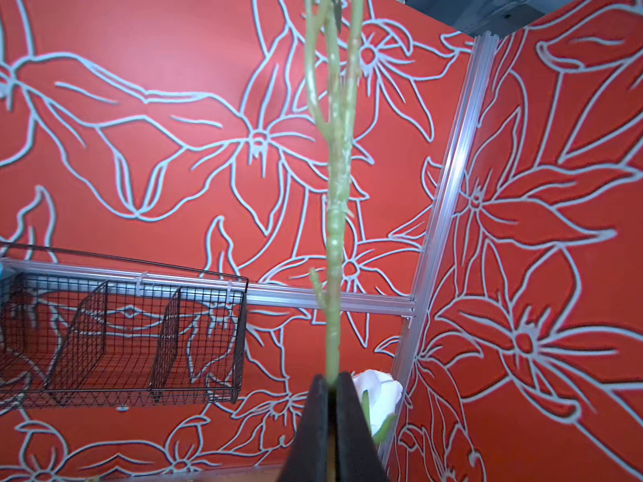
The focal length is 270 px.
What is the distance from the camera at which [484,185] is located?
1.635 ft

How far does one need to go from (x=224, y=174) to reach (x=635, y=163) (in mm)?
566

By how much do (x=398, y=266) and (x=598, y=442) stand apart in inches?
14.75

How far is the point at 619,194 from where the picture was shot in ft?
0.992

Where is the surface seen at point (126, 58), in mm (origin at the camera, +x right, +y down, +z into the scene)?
(-295, -260, 415)

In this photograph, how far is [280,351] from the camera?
59.5 cm

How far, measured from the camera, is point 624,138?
0.303m

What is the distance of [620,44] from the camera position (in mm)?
315

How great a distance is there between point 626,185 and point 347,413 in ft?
1.398

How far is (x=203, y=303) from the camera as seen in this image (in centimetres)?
53.1

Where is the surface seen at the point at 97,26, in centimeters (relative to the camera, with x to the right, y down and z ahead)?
(-32.7, -29.5, 39.9)

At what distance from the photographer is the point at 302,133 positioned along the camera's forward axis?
1.621ft

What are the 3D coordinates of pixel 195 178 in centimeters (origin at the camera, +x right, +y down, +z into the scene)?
(-21.7, -10.3, 47.6)

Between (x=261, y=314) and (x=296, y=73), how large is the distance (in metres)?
0.435

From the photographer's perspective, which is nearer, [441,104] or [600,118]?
[600,118]

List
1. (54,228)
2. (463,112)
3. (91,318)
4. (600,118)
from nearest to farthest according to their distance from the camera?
1. (600,118)
2. (54,228)
3. (91,318)
4. (463,112)

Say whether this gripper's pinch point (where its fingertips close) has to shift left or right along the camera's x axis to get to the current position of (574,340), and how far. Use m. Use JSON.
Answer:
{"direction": "right", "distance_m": 0.318}

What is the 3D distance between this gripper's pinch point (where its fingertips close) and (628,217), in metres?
0.406

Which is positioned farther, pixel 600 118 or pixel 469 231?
pixel 469 231

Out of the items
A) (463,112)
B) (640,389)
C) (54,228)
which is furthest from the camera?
(463,112)

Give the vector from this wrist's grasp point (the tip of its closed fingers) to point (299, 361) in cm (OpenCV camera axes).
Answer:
(-5.2, 20.3, 51.6)

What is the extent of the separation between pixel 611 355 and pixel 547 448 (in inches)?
5.84

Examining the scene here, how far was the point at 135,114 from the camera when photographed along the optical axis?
43.6 centimetres

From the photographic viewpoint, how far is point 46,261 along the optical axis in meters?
0.461

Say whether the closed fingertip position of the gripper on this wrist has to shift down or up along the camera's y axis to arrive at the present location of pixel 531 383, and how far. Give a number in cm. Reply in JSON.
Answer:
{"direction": "down", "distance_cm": 14.2}

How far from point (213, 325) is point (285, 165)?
1.072ft

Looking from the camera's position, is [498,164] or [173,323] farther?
[173,323]
